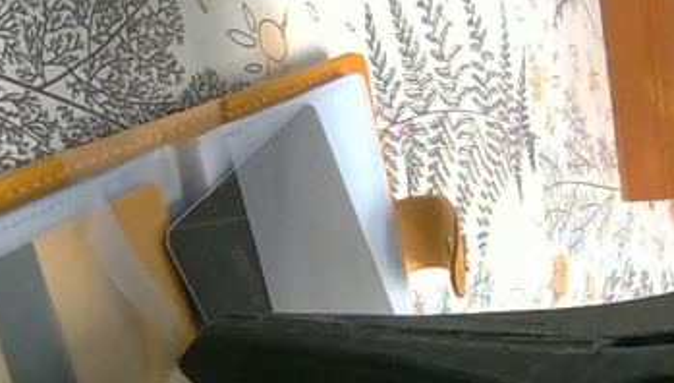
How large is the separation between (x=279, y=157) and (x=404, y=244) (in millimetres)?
64

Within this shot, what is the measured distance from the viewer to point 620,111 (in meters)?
0.451

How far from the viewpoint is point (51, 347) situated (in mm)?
126

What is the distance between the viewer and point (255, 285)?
178mm

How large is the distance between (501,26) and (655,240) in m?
0.243

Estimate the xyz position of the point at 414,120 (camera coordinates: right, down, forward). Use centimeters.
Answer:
(2.2, -2.1, 26.3)

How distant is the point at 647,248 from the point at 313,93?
35.3 cm

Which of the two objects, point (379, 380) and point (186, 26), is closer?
point (379, 380)

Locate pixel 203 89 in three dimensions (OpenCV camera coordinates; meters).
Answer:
(-0.029, -0.021, 0.179)

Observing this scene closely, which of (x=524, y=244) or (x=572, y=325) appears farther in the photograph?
(x=524, y=244)

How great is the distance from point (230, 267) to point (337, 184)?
50 mm

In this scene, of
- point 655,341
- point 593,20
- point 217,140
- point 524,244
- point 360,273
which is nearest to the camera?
point 655,341

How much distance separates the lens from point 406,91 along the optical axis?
25.9 centimetres

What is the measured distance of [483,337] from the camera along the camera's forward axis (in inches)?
5.39

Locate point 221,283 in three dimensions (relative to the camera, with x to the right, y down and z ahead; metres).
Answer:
(-0.024, 0.019, 0.168)

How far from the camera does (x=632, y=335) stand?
0.130 m

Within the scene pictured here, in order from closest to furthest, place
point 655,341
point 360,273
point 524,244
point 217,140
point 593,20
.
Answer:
point 655,341
point 217,140
point 360,273
point 524,244
point 593,20

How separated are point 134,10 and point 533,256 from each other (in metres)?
0.225

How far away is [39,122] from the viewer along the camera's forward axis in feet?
0.460

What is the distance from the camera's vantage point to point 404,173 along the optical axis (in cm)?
25.6

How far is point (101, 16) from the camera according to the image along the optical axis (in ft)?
0.509

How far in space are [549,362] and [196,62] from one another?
0.096 metres

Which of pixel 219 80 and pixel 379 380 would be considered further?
pixel 219 80
